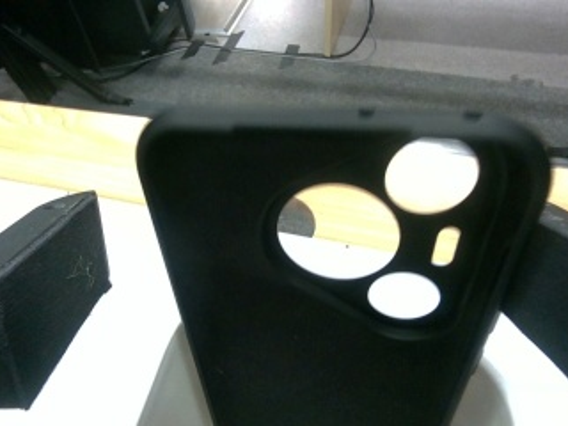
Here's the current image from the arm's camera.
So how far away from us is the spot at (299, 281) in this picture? about 9.5 centimetres
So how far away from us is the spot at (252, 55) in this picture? about 144.9 centimetres
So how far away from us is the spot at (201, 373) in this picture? about 11.7 centimetres
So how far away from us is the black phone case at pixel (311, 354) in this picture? about 10.8 centimetres
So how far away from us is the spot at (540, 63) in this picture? about 131.4 centimetres
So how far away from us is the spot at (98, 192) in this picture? about 29.7 centimetres
